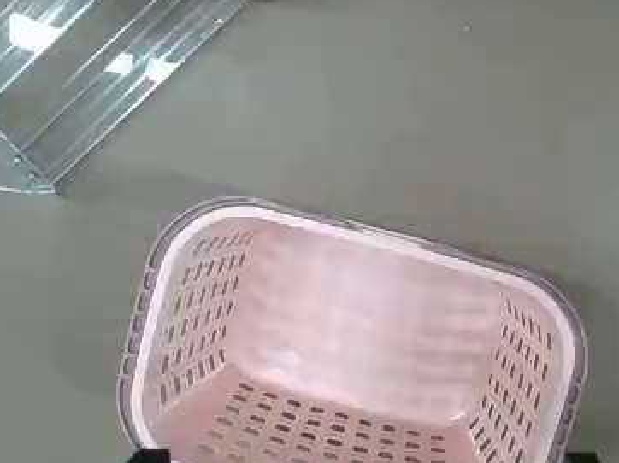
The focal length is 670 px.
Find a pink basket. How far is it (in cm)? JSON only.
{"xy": [366, 375], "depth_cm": 61.3}
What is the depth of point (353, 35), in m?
0.59
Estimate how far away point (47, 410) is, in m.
0.62
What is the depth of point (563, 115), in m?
0.60
